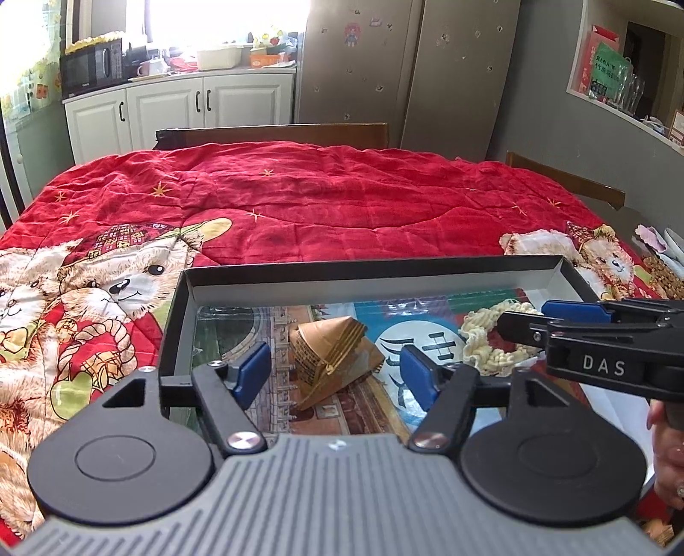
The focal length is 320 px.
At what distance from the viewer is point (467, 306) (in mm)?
228

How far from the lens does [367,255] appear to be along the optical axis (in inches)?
10.90

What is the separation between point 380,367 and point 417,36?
129.6cm

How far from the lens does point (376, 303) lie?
8.66 inches

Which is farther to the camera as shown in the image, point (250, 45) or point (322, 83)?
point (250, 45)

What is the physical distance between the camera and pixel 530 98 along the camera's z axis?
106.2 centimetres

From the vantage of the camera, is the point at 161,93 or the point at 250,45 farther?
the point at 250,45

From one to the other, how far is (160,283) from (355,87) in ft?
3.82

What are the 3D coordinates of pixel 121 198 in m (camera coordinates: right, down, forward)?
(-0.253, -0.085, 0.300)

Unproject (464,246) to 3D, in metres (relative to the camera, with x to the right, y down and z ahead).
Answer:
(0.127, -0.025, 0.306)

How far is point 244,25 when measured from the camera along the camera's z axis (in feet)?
4.67

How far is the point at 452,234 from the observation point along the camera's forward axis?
0.32 metres

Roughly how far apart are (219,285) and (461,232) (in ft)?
0.82

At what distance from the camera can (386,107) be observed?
1.17 metres

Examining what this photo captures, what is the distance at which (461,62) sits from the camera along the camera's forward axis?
1055mm

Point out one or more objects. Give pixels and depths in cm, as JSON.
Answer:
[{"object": "quilt-covered worktop", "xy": [325, 201], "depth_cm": 33.7}, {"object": "shallow black box lid", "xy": [184, 317], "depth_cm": 17.2}]

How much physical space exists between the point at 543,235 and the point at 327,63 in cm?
105.8

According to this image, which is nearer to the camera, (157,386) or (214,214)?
(157,386)
